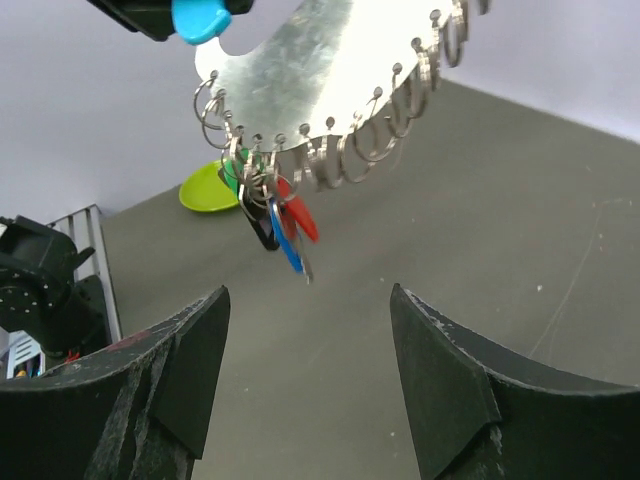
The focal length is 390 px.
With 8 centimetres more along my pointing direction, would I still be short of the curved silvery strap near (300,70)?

no

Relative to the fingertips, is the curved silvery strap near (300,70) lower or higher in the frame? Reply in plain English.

In the frame, the curved silvery strap near (300,70) appears higher than the fingertips.

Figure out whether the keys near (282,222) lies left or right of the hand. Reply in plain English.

Compared with the jaws, the keys near (282,222) is off to the left.

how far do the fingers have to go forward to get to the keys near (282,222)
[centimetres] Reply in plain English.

The along-axis distance from the fingertips to the keys near (282,222) works out to 3.5 centimetres.

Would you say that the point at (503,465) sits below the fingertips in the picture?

Yes.

